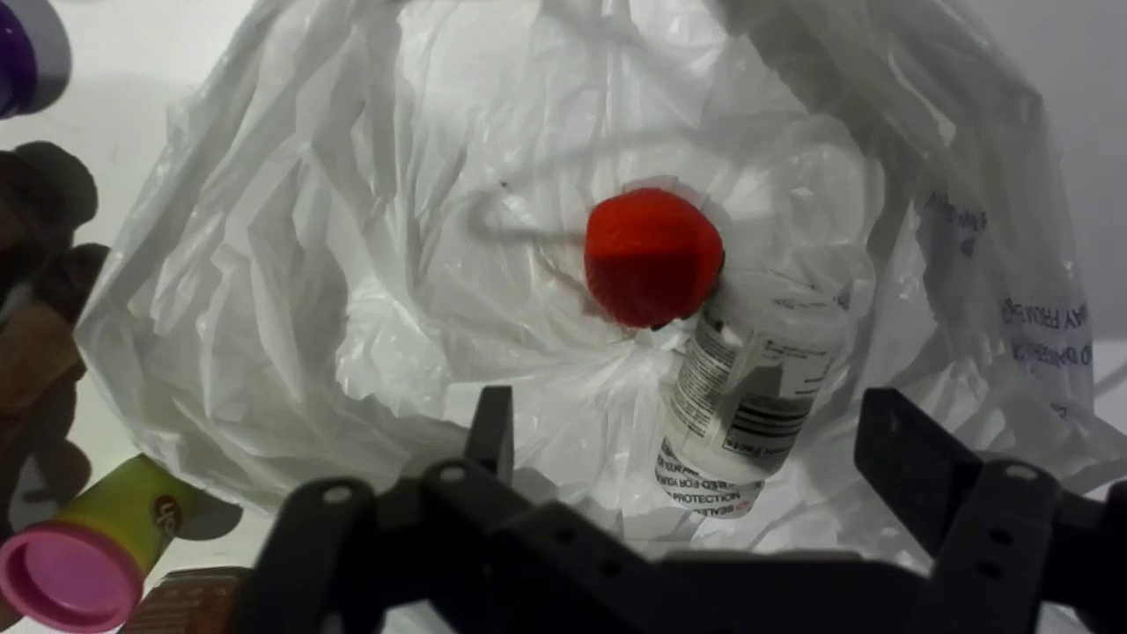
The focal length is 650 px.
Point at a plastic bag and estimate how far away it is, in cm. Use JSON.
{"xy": [290, 299], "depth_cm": 22.1}
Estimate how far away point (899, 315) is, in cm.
23.5
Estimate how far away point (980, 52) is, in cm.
17.2
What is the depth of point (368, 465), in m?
0.245
